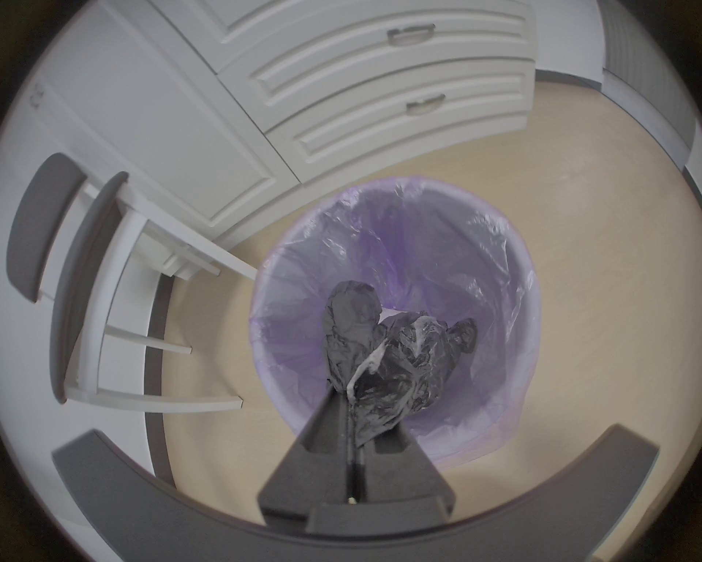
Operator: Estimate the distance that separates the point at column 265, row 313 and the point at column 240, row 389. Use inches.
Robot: 16.8 in
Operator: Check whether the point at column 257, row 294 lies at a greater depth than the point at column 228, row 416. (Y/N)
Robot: N
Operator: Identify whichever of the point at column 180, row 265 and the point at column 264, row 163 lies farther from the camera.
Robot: The point at column 180, row 265
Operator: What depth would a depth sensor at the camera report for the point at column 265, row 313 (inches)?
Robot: 6.6 in
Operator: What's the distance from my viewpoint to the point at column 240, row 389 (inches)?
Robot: 16.7 in
